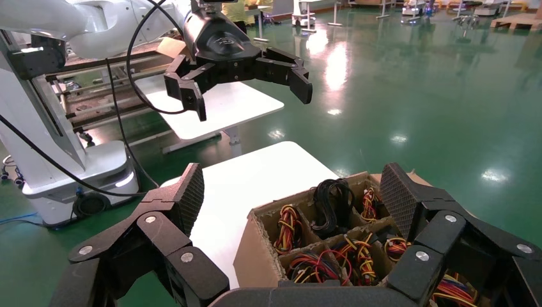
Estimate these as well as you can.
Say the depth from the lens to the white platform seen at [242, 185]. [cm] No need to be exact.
Approx. 98 cm.

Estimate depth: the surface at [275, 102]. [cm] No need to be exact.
Approx. 156 cm.

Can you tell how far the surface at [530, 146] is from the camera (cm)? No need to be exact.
Approx. 216 cm.

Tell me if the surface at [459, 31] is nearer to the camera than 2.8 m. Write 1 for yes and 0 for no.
0

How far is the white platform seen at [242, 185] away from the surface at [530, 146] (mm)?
Approx. 2438 mm.

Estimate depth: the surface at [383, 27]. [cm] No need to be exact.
Approx. 661 cm.

